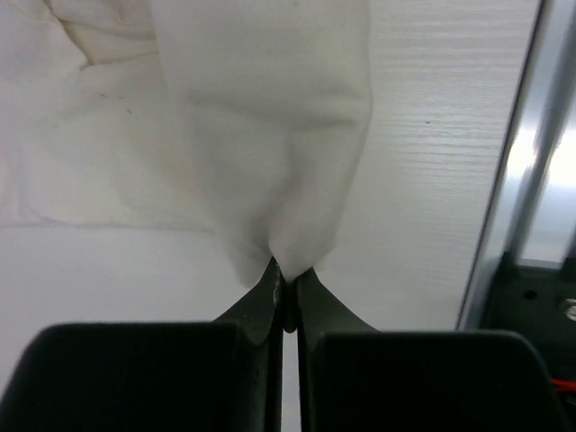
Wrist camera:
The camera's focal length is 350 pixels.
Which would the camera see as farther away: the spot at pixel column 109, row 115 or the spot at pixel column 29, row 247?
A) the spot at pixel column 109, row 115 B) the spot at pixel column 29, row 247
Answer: B)
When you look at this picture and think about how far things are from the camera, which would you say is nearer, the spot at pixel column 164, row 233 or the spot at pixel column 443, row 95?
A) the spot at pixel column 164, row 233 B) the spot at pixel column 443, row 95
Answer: B)
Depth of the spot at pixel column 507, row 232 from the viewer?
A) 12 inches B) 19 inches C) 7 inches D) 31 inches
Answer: C)
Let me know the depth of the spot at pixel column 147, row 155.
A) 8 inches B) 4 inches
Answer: A)
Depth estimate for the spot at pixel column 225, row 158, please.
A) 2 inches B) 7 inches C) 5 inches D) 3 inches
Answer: B)
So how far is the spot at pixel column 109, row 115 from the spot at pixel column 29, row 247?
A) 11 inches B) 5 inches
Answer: B)
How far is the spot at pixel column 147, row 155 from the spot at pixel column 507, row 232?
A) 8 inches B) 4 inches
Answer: A)
